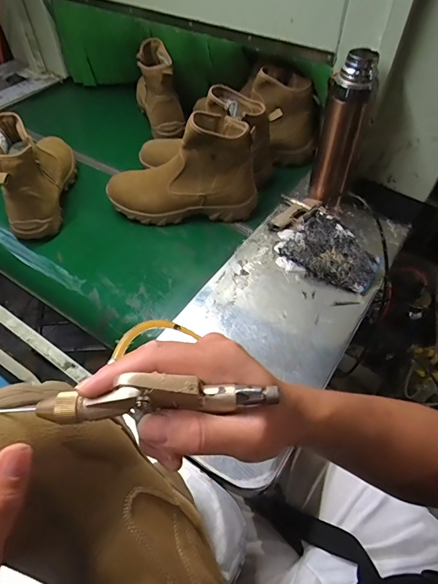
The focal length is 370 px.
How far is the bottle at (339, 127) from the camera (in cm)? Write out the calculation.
Edge pixels: (360, 47), (328, 206)
Physical span ≈ 28.7 cm
Apparent span = √((360 - 328)² + (206 - 47)²) = 162 px
Depth = focal length · physical span / apparent span = 370 · 28.7 / 162 = 65.5 cm
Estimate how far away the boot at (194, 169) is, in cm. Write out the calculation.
Edge pixels: (105, 187), (256, 187)
Physical span ≈ 28.3 cm
Apparent span = 256 - 105 = 151 px
Depth = focal length · physical span / apparent span = 370 · 28.3 / 151 = 69.3 cm
